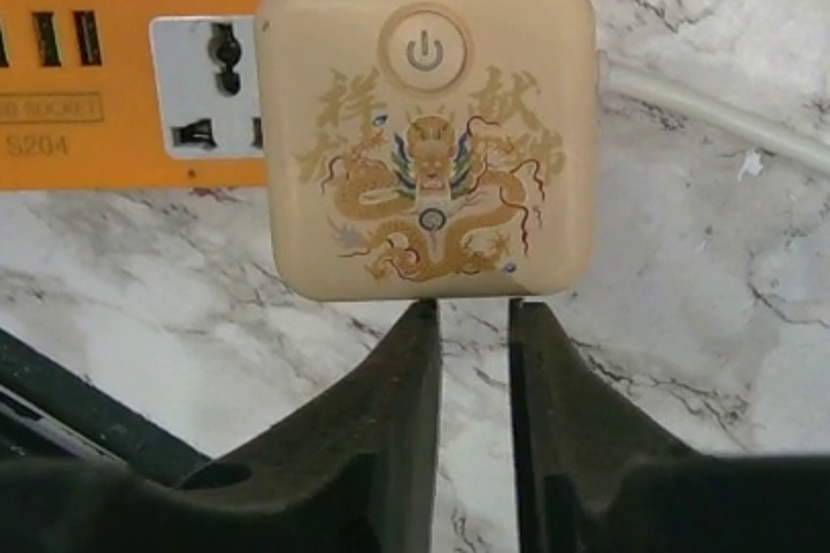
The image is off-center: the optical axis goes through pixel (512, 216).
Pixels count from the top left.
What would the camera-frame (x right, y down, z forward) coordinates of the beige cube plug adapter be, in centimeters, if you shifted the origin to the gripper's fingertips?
(-0.7, -3.8, -2.2)

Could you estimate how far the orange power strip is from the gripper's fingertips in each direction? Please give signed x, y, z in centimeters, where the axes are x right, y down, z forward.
(-10.7, -5.0, 4.0)

